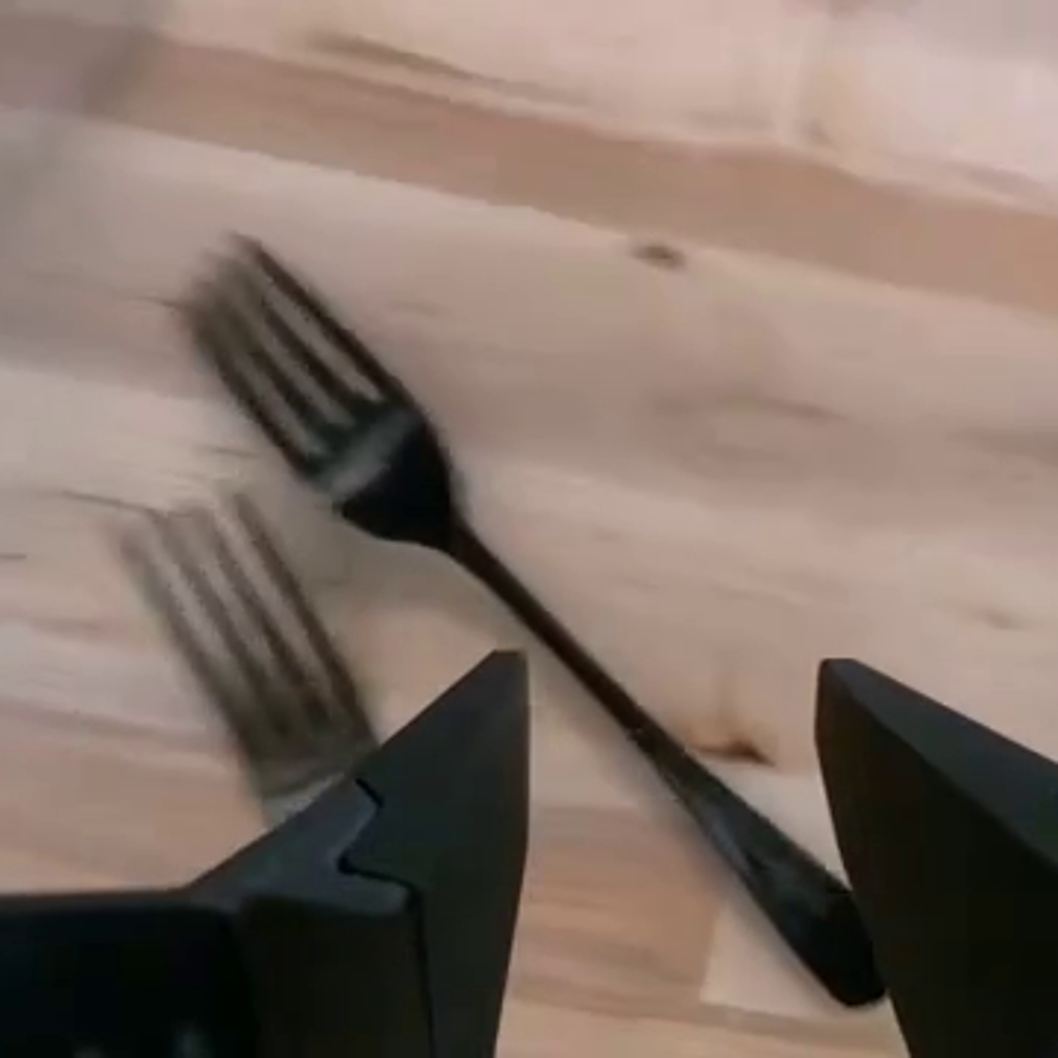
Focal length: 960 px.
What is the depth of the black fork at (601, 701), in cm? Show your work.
Real size ≈ 17.6 cm
Opposite edges: (208, 276), (878, 1001)
Size in the image = √((878 - 208)² + (1001 - 276)²) = 987 px
Depth = focal length · real size / size in the image = 960 · 17.6 / 987 = 17.1 cm
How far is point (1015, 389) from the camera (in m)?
0.167
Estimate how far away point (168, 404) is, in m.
0.165
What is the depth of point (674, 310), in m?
0.166
